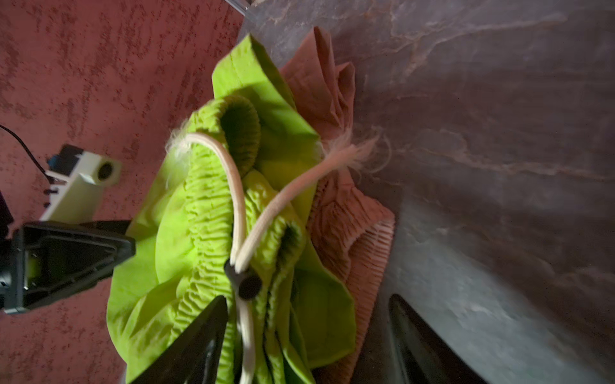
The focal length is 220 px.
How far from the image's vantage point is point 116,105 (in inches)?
15.61

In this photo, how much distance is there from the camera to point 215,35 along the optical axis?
17.67 inches

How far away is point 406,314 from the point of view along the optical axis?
0.076 meters

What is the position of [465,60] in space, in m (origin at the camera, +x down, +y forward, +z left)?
(-0.071, 0.130, -0.098)

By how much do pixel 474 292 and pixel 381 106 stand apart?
0.125m

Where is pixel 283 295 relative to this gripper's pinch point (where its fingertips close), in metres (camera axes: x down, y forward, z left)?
(-0.002, 0.007, 0.008)

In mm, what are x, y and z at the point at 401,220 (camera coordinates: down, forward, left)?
(21, 142, -64)

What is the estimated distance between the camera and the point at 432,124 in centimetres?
13.8

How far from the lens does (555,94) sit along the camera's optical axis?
0.101m

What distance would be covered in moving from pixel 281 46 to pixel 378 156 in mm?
204

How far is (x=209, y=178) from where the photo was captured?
0.113 m

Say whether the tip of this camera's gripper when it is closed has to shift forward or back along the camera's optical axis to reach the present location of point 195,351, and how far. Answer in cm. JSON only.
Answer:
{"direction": "back", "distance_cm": 2.4}

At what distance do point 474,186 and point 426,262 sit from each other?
4.8 centimetres

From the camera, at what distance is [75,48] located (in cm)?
34.3

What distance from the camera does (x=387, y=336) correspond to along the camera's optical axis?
0.136 meters

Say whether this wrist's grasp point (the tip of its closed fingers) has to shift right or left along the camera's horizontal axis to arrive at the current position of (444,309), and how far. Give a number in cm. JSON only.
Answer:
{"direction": "right", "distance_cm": 7.8}

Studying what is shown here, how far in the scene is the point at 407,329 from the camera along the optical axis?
0.072 meters

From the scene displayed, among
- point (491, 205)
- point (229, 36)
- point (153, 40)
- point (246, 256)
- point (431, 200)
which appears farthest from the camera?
point (229, 36)

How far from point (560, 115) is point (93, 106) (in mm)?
572

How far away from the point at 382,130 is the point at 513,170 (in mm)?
78

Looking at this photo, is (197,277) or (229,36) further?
(229,36)

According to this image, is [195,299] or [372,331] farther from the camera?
[372,331]

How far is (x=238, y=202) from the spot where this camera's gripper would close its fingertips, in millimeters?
52

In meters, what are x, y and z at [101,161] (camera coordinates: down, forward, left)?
(-0.027, 0.248, 0.233)

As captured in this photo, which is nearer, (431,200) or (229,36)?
(431,200)

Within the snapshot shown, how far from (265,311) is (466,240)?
10.9cm

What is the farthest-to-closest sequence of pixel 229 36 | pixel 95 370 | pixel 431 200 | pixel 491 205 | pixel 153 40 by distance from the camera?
1. pixel 95 370
2. pixel 229 36
3. pixel 153 40
4. pixel 431 200
5. pixel 491 205
